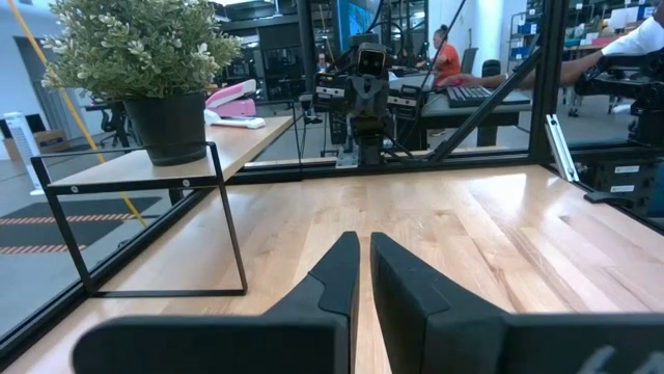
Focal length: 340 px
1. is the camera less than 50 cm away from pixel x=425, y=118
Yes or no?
no
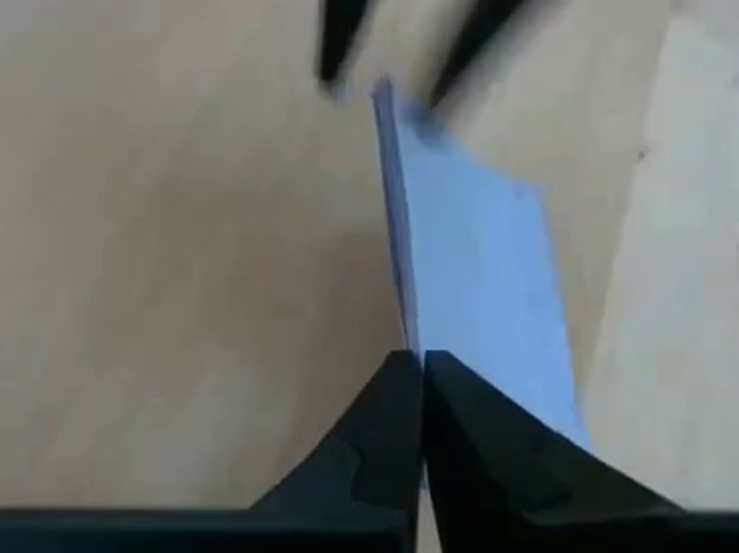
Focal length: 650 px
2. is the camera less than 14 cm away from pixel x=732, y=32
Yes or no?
no
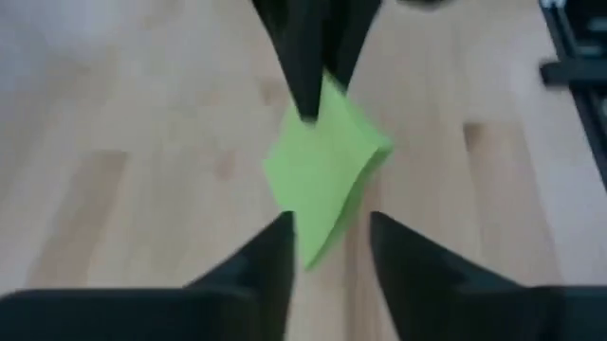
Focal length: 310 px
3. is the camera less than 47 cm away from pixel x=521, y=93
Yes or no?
yes
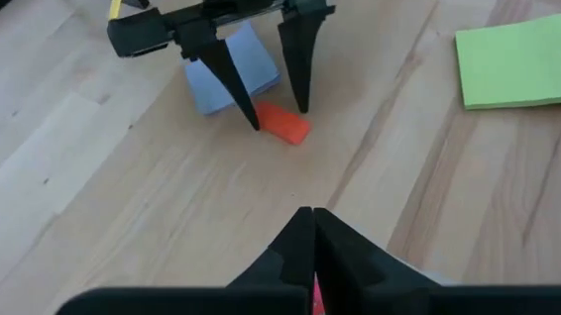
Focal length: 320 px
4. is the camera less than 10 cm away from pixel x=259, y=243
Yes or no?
no
